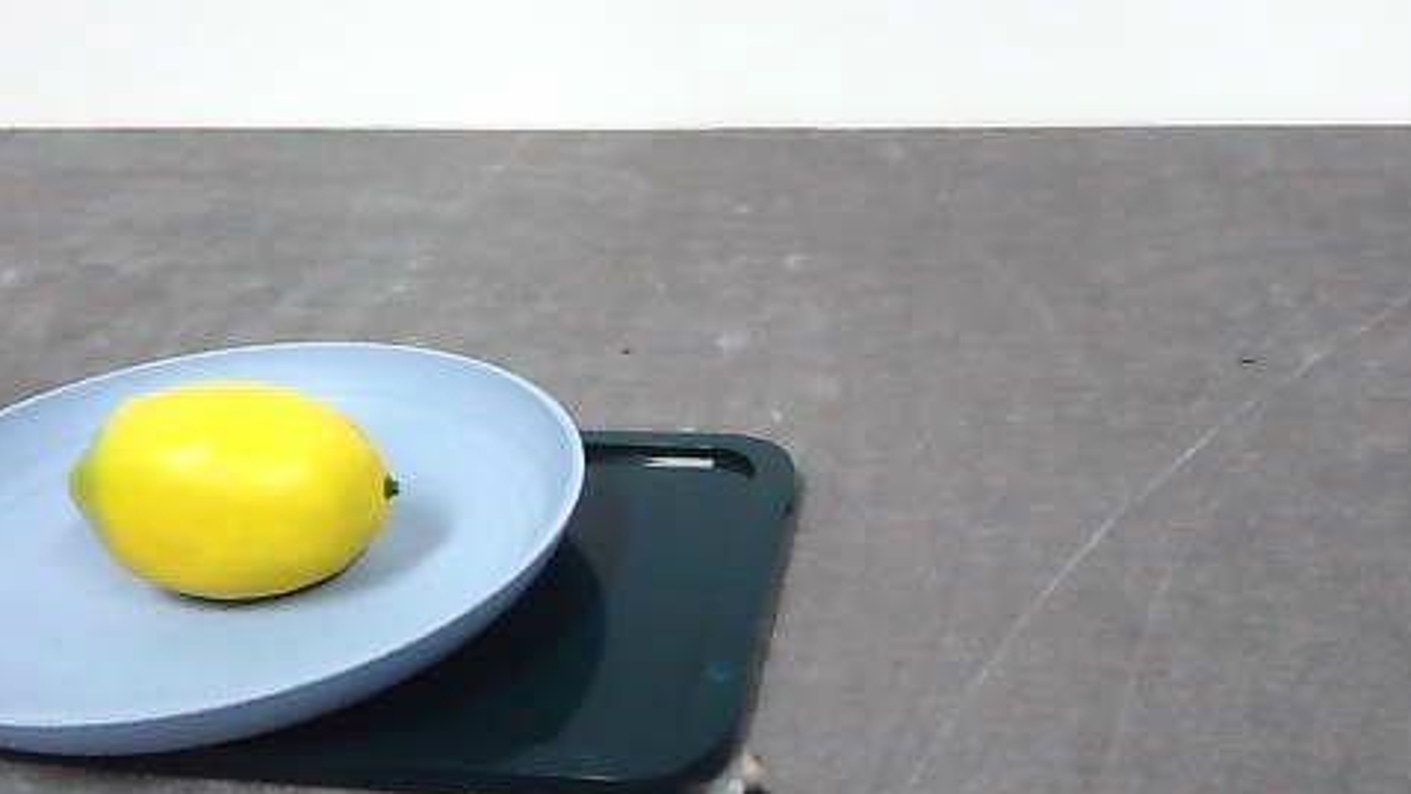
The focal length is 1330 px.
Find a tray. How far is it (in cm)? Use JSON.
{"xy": [603, 698], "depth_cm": 32.8}
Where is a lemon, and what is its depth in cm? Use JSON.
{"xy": [231, 491], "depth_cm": 33.1}
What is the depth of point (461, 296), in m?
0.552
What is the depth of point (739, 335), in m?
0.510
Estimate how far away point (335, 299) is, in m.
0.554
